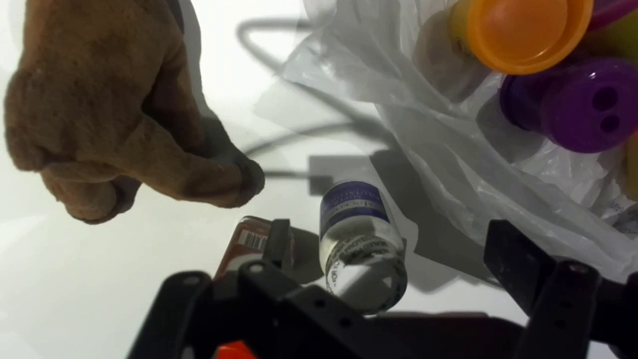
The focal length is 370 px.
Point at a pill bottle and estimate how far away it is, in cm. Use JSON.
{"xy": [362, 250], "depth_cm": 17.3}
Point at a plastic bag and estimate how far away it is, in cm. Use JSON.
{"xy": [497, 173], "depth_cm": 16.3}
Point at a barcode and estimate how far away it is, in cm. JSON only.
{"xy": [251, 240], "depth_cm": 23.1}
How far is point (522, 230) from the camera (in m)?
0.18
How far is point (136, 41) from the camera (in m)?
0.17
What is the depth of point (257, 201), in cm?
25.4
